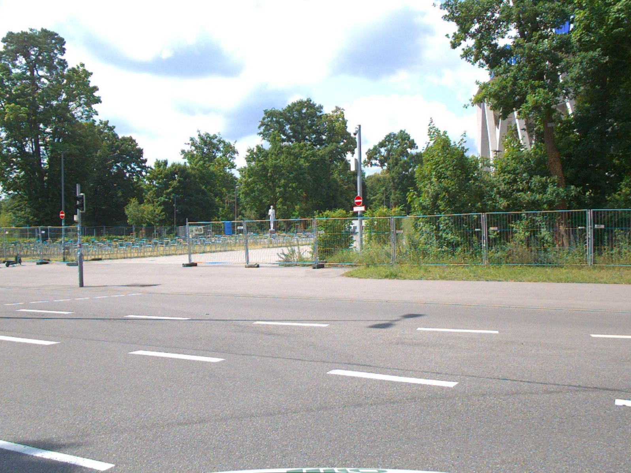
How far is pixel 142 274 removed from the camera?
2582cm

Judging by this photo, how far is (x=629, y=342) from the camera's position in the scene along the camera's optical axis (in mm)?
9411

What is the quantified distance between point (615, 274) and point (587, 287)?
299 cm

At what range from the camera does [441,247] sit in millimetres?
24686

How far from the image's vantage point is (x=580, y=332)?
10.5 meters

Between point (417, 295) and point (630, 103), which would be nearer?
point (417, 295)

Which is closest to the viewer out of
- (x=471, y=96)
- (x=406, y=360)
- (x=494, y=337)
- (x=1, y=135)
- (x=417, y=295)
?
(x=406, y=360)

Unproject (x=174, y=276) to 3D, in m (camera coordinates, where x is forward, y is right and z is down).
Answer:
(24.84, -5.53, 1.49)

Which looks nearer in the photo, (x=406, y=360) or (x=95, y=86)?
(x=406, y=360)

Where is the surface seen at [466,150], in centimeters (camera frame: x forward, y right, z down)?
(2523, 596, -324)

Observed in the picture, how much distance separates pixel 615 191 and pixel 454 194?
22.0 feet

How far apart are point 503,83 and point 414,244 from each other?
6965mm

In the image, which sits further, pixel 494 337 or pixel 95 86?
pixel 95 86

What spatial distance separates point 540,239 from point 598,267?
193 inches

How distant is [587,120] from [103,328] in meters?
21.6

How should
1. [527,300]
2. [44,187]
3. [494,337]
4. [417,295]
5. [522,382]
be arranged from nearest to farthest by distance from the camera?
1. [522,382]
2. [494,337]
3. [527,300]
4. [417,295]
5. [44,187]

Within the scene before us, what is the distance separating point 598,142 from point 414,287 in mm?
11242

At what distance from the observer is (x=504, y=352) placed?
8.53m

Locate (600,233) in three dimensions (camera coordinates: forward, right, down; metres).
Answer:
(26.18, 11.60, -0.11)

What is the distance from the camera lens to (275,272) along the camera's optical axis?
24.8 m

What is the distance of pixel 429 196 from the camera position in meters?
25.4

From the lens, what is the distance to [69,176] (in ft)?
208

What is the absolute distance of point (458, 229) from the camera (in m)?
24.6
